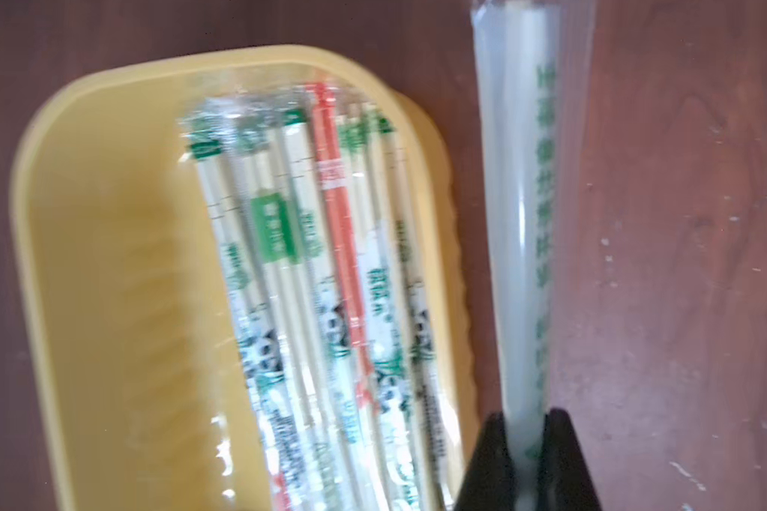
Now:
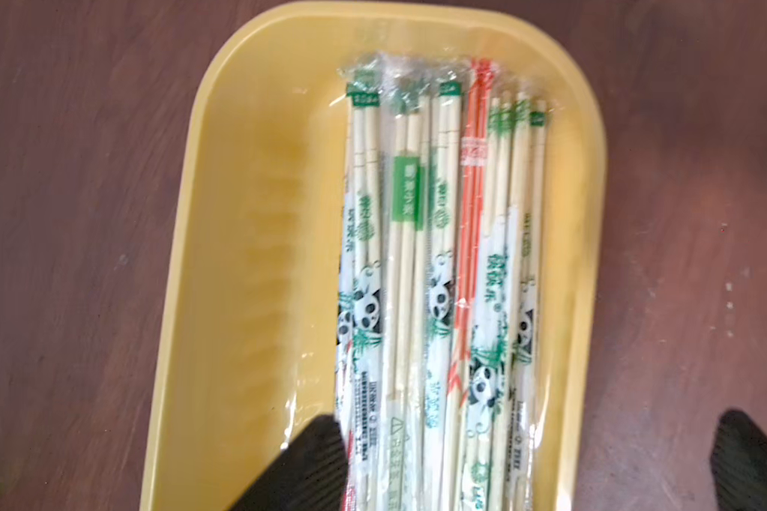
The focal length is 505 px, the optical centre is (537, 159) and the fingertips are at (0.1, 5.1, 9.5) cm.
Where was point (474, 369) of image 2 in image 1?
[379, 381]
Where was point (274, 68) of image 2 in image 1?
[99, 142]
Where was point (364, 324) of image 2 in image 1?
[263, 367]
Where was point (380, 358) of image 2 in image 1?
[288, 393]
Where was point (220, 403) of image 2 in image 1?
[142, 473]
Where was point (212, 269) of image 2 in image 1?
[94, 356]
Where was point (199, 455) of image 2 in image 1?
out of view
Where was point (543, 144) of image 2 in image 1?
[400, 149]
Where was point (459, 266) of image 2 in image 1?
[343, 287]
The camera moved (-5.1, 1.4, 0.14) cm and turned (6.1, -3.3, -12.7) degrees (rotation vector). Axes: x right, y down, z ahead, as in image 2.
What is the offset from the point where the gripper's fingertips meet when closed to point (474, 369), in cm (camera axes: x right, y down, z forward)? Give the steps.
In image 1: (379, 381)
Lens distortion: small
Corrected for the turn = (379, 381) rotated by (-6.1, 3.3, 12.7) degrees = (351, 404)
Parallax in x = 351 - 474 = -123 px
Pixels from centre = 351 - 537 = -186 px
Depth = (focal length · move right - pixels from centre · move ahead) / parallax = (505 · (-5.1) - (-186) · 0.14) / (-123) = (-2575.5 - (-26.04)) / (-123) = -2549.46 / (-123) = 20.7 cm
Right of the camera ≈ -2.6 cm
Down from the camera ≈ 8.0 cm
From the fingertips = (right, down, depth) - fingertips = (-2.6, 8.0, 20.7) - (0.1, 5.1, 9.5) = (-2.7, 2.9, 11.2) cm
Between the fingers? no
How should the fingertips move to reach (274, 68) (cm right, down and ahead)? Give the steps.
In image 1: (99, 142)
Lens distortion: small
Corrected for the turn = (99, 142) rotated by (-6.1, 3.3, 12.7) degrees = (158, 107)
Parallax in x = 158 - 274 = -116 px
Pixels from centre = 158 - 537 = -379 px
Depth = (focal length · move right - pixels from centre · move ahead) / parallax = (505 · (-5.1) - (-379) · 0.14) / (-116) = (-2575.5 - (-53.06)) / (-116) = -2522.44 / (-116) = 21.7 cm
Right of the camera ≈ -11.2 cm
Down from the camera ≈ -3.7 cm
From the fingertips = (right, down, depth) - fingertips = (-11.2, -3.7, 21.7) - (0.1, 5.1, 9.5) = (-11.3, -8.8, 12.2) cm
Between the fingers? no
